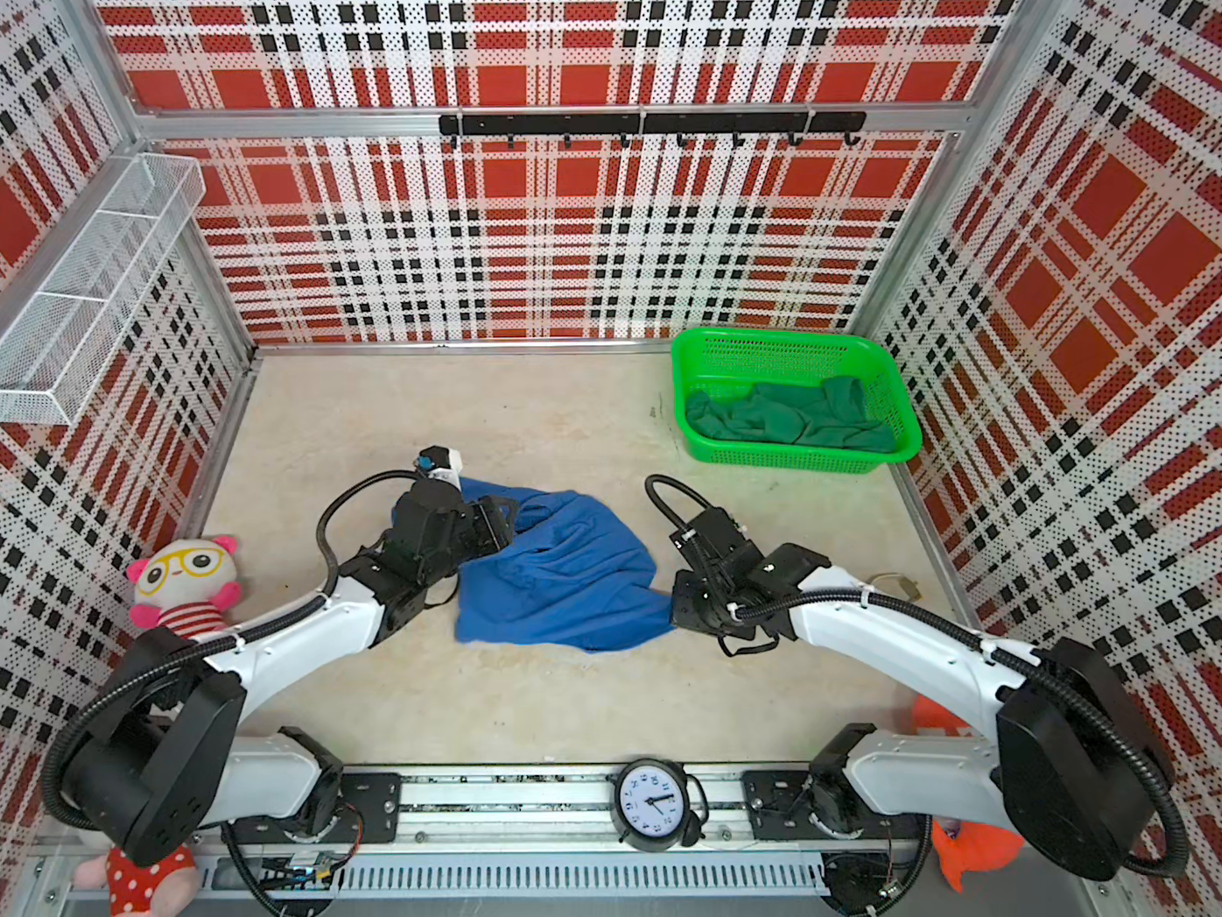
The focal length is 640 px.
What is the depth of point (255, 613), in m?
0.91
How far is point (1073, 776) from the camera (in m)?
0.41
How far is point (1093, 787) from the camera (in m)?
0.41
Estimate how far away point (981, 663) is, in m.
0.46
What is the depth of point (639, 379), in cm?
119.3
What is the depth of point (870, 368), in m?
1.10
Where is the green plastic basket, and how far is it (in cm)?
(705, 361), 114.5 cm
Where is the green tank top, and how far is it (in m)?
(831, 414), 1.109 m
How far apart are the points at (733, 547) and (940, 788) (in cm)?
25.5
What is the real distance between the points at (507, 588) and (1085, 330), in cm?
78.6
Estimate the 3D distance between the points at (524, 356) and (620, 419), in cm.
22.9
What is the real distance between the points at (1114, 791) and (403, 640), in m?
0.73
